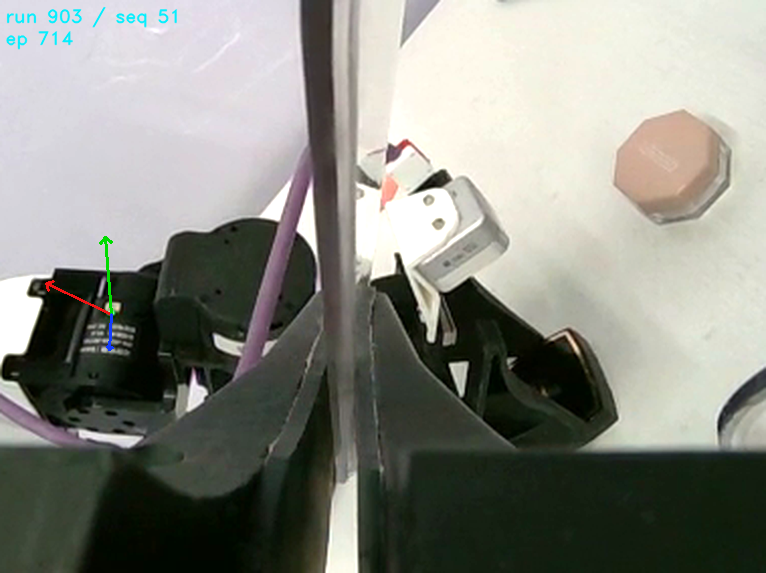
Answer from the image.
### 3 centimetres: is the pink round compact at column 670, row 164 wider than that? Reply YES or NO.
YES.

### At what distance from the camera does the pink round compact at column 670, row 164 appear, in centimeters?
47.6

